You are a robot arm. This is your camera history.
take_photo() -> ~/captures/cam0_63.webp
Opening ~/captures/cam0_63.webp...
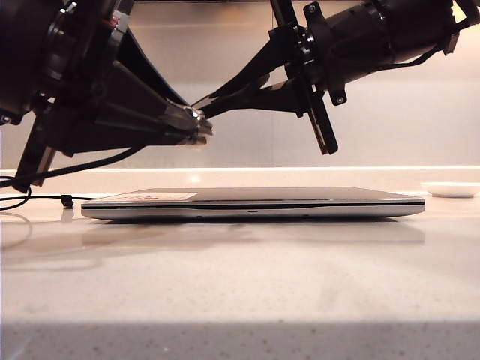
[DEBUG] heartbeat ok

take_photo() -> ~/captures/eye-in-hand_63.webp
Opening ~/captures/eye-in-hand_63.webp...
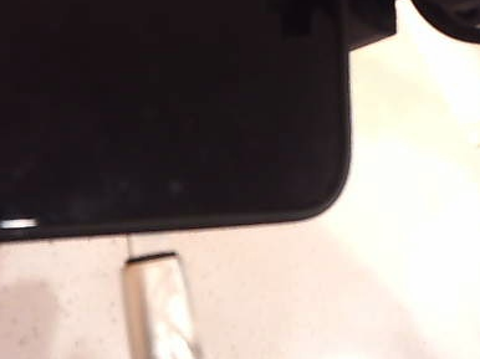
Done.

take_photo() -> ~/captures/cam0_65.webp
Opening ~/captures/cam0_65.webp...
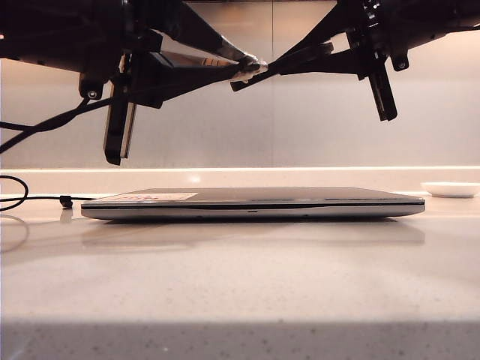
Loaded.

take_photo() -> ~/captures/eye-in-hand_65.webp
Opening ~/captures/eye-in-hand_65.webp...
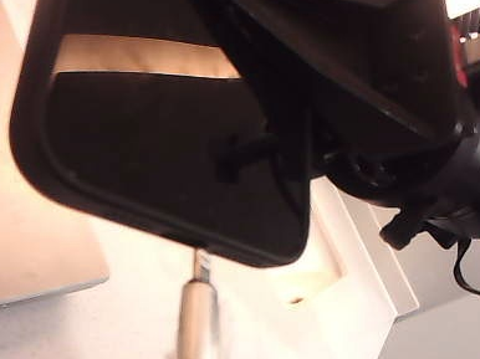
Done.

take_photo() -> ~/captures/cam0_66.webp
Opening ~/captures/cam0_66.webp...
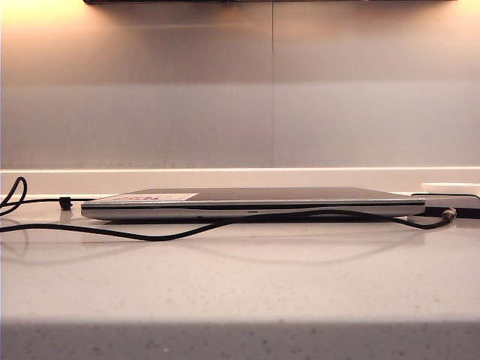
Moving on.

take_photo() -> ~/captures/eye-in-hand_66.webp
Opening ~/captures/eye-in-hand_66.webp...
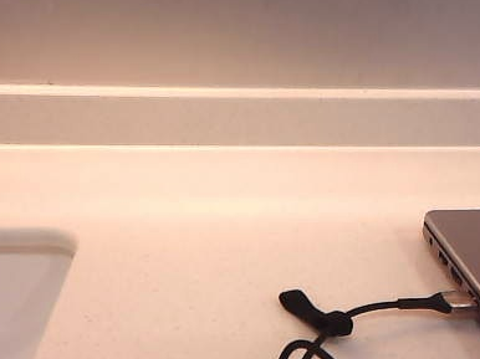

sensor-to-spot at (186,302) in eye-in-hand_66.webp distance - 316 millimeters
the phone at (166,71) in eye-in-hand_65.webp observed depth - 127 millimeters
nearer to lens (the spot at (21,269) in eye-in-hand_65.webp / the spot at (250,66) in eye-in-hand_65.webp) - the spot at (250,66) in eye-in-hand_65.webp
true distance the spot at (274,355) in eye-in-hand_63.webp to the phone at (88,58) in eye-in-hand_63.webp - 182 millimeters
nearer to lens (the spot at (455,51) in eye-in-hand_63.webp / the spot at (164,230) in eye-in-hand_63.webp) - the spot at (164,230) in eye-in-hand_63.webp
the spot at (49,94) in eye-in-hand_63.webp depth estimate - 79 millimeters
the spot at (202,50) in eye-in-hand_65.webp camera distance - 139 millimeters
